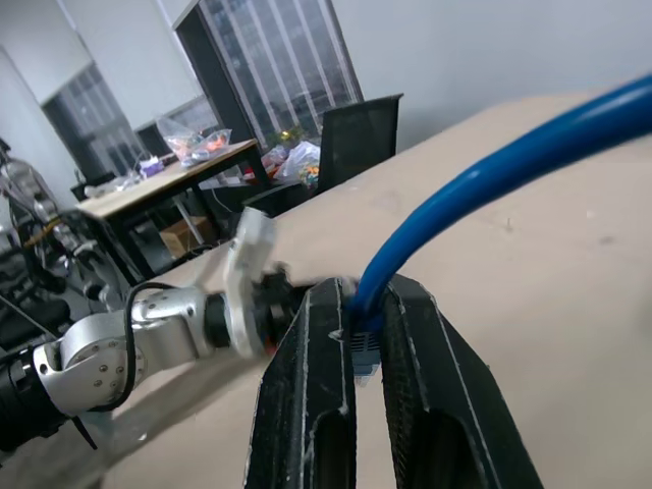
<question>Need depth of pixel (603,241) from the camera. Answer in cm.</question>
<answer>Maybe 29.9 cm.</answer>
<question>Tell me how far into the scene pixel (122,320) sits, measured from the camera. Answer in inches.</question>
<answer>Close to 11.9 in.</answer>
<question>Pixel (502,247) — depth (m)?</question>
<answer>0.341 m, roughly.</answer>
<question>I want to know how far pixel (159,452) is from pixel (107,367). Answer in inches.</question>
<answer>I get 2.8 in.</answer>
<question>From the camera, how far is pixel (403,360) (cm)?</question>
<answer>I'd say 6.5 cm.</answer>
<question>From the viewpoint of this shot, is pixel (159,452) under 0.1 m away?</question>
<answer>no</answer>
